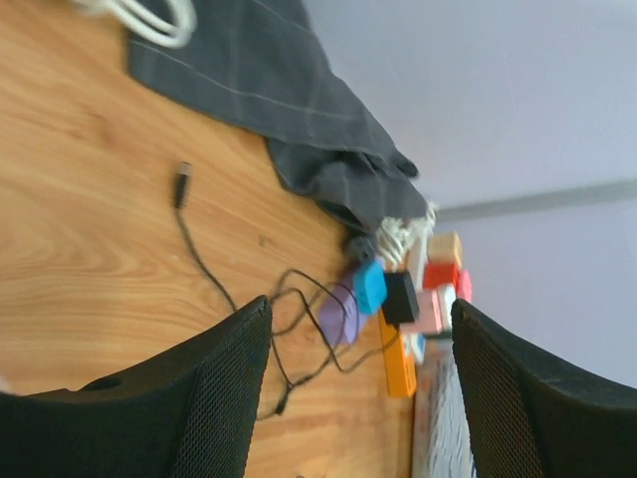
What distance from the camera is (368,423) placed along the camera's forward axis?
1.911 feet

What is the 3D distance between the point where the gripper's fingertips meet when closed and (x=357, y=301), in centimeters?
38.1

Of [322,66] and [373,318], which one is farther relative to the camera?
[373,318]

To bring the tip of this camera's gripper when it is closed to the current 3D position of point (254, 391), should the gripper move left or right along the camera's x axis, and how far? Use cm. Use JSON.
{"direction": "left", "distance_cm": 3.2}

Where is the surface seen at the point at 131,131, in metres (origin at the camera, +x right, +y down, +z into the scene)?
(-0.128, -0.074, 0.311)

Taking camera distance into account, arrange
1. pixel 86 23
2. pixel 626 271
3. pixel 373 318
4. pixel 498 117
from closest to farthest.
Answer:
1. pixel 86 23
2. pixel 373 318
3. pixel 498 117
4. pixel 626 271

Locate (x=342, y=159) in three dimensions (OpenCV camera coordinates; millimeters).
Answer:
(30, -93, 506)

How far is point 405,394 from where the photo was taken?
65.2 cm

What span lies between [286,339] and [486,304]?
67.1cm

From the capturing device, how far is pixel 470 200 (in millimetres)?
1019

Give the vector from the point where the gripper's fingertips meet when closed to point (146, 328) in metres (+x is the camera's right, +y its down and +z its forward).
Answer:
(-0.130, 0.040, 0.153)

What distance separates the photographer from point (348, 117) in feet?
1.669

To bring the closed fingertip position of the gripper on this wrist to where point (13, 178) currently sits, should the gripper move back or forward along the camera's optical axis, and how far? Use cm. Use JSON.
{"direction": "forward", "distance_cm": 9.4}

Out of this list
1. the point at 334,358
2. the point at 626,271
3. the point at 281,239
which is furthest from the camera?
the point at 626,271

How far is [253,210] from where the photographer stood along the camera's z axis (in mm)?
420

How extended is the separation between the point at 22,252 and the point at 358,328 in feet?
1.181

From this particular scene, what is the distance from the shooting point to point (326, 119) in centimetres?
48.8

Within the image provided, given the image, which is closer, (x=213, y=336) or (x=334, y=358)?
(x=213, y=336)

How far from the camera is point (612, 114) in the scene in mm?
658

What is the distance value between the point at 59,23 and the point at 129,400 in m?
0.295

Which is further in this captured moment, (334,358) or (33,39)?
(334,358)

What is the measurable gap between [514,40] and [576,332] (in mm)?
631

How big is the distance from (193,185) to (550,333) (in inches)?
32.81

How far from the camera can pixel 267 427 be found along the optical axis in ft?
1.305

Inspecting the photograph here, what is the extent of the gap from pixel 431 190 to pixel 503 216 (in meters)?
0.191

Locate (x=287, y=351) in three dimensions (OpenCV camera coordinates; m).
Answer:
(-0.031, 0.114, 0.441)

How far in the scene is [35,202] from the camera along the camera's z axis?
25.1 centimetres
